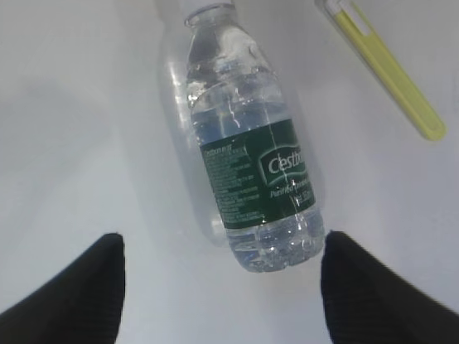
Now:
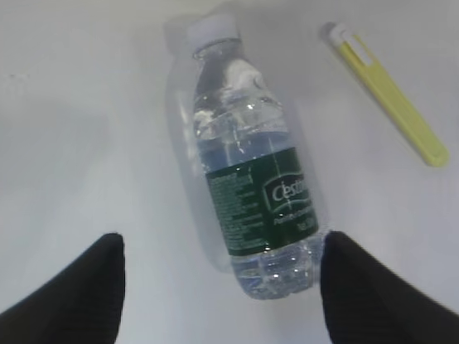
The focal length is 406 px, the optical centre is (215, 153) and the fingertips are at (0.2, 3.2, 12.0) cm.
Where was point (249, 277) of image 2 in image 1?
[246, 250]
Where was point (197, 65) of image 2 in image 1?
[189, 33]
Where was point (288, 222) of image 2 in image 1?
[285, 195]
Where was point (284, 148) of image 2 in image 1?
[280, 120]
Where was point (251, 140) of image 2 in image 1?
[246, 112]
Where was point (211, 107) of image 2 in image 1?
[205, 77]
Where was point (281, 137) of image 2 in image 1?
[277, 108]
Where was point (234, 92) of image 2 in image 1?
[228, 61]
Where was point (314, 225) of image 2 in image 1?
[311, 198]
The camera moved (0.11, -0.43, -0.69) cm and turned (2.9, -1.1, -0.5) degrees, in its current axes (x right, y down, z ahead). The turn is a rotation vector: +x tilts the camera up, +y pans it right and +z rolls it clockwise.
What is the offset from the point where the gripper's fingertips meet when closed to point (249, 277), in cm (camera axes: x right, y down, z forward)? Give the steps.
Match in image 1: (246, 250)
Lens distortion: small
With the camera's turn undone = (246, 250) rotated by (-2.9, 1.1, 0.5) degrees = (253, 272)
Parallax in y = 272 - 277 = -5 px, too small to triangulate
Depth ~ 24.2 cm
Right of the camera = (x - centre x) * depth / focal length = (249 - 215) * 24.2 / 406 = 2.0 cm
Down from the camera = (y - centre y) * depth / focal length = (277 - 153) * 24.2 / 406 = 7.4 cm
From the fingertips = (right, down, depth) - fingertips = (2.0, 7.4, 24.2) - (0.2, 3.2, 12.0) = (1.8, 4.2, 12.2) cm
Between the fingers? no
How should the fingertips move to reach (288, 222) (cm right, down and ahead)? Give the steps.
Match in image 1: (285, 195)
Lens distortion: small
With the camera's turn undone = (285, 195) rotated by (-2.9, 1.1, 0.5) degrees = (293, 217)
Parallax in x = 293 - 288 = 5 px, too small to triangulate
Depth ~ 23.4 cm
Right of the camera = (x - centre x) * depth / focal length = (288 - 215) * 23.4 / 406 = 4.2 cm
Down from the camera = (y - centre y) * depth / focal length = (222 - 153) * 23.4 / 406 = 4.0 cm
From the fingertips = (right, down, depth) - fingertips = (4.2, 4.0, 23.4) - (0.2, 3.2, 12.0) = (4.0, 0.8, 11.4) cm
Between the fingers? no
